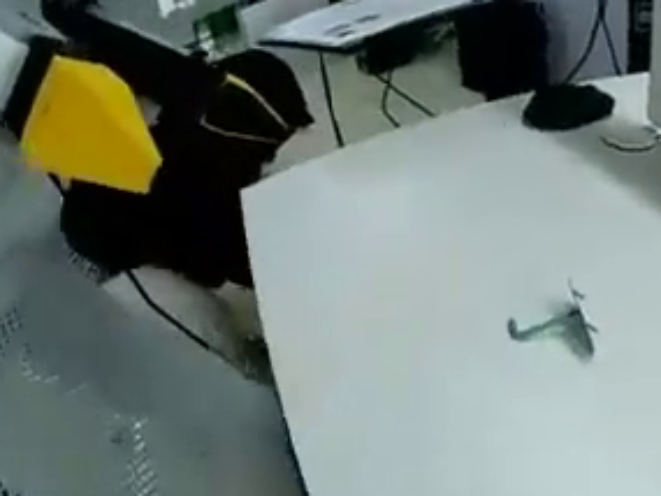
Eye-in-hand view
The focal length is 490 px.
[request] Not the pixel distance, the real one: how far is the spot at pixel (451,59) from the spot at pixel (536,348)?
A. 318 inches B. 206 inches C. 86 inches D. 134 inches
[reply] D
[request] Which of the spot at pixel (344,24) and the spot at pixel (536,348) is at the front, depth-wise?
A. the spot at pixel (536,348) B. the spot at pixel (344,24)
[reply] A
[request] Please estimate how far the spot at pixel (474,360) lies from the spot at pixel (560,314). Answer in inches.
[reply] 2 inches
[request] Checking: how far is the spot at pixel (625,494) from my camera right now?
A. 9 inches B. 6 inches
[reply] B
[request] Distance of the spot at pixel (474,360) from the lens?
A. 4 inches B. 10 inches C. 2 inches D. 6 inches
[reply] B
[request] distance from camera to the spot at pixel (451,59)?
A. 237 inches B. 128 inches
[reply] B
[request] What's the spatial distance between the spot at pixel (344,24) and the spot at pixel (446,188)?
A. 144 inches B. 14 inches C. 30 inches D. 66 inches
[reply] B
